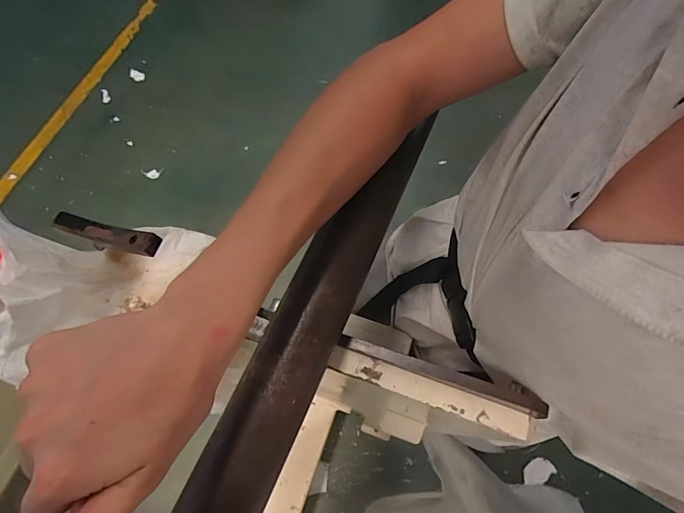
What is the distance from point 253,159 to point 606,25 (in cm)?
175.3

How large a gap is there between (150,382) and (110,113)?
2.03 metres

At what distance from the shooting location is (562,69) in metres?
0.25

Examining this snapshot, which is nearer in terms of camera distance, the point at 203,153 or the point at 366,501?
the point at 366,501

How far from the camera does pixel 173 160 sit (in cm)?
173.8

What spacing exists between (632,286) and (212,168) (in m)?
1.83

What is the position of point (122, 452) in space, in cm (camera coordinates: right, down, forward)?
(-10.2, 9.1, 17.8)

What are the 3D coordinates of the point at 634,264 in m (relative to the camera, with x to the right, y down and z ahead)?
(0.132, 0.004, 0.174)

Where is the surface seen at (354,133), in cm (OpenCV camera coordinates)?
(0.9, -8.8, 27.5)

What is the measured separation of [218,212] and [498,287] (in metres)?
1.71

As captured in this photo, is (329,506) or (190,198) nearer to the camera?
(329,506)

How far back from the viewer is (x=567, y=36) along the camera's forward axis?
0.791 ft

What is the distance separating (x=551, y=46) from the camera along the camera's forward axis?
0.25 meters

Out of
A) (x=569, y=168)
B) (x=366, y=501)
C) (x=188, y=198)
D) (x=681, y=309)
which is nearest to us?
(x=681, y=309)

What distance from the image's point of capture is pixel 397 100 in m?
0.28

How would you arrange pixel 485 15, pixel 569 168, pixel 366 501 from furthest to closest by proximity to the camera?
pixel 366 501
pixel 485 15
pixel 569 168

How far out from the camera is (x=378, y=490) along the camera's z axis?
1217 mm

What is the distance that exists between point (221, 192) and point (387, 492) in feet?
4.60

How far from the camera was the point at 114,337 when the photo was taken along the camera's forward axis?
199 millimetres

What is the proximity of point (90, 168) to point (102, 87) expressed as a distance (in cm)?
41.5

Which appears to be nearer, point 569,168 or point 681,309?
point 681,309

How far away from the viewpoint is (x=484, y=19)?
0.836ft

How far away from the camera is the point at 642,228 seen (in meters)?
0.18
